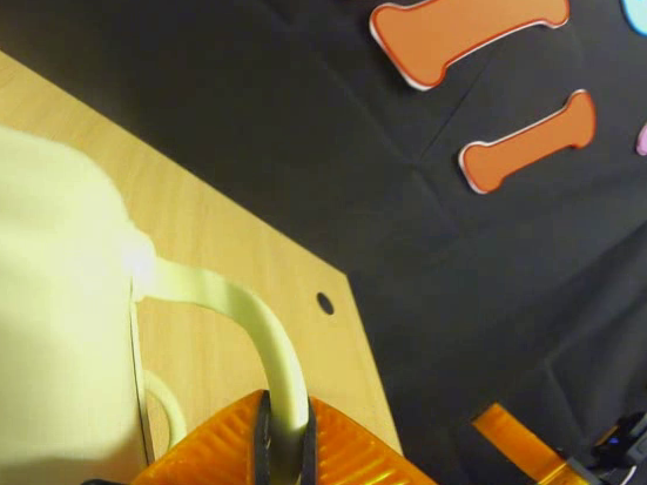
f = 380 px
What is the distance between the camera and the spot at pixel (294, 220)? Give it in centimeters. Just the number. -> 77.9
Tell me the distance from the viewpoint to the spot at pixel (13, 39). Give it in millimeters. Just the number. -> 298
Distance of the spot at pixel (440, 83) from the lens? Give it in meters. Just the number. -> 0.467
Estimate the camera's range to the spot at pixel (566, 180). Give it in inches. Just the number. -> 24.5
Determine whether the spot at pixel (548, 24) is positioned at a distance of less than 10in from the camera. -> no
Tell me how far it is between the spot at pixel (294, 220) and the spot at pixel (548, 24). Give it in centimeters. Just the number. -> 63.9
